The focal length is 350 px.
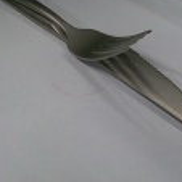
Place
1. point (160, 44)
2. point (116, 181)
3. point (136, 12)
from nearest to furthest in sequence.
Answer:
point (116, 181), point (160, 44), point (136, 12)

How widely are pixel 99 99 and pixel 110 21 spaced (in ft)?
0.217

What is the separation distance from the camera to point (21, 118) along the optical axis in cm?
18.6

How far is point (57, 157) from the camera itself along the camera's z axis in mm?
165

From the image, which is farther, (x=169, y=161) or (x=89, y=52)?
(x=89, y=52)

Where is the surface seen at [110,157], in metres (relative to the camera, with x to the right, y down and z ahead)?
(0.009, 0.030, 0.160)

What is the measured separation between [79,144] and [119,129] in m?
0.021

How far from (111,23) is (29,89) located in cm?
7.0

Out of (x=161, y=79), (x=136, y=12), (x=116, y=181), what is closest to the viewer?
(x=116, y=181)

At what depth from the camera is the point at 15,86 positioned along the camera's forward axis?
20.3 centimetres

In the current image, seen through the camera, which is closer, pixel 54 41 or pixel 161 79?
pixel 161 79

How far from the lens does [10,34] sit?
23.7 cm

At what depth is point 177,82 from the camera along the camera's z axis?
0.603 ft

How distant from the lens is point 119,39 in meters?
0.197

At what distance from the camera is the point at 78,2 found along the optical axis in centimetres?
25.0

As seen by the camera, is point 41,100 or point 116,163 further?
point 41,100

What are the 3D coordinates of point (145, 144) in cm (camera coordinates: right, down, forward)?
(2.6, 2.5, 16.2)

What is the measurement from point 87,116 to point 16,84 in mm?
50

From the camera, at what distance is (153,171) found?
151mm

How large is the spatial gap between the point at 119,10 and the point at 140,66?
0.060 meters

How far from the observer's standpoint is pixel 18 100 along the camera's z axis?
0.638ft

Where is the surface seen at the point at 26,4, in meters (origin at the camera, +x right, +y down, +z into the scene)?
(-0.044, -0.060, 0.249)

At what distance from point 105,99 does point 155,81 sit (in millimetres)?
28
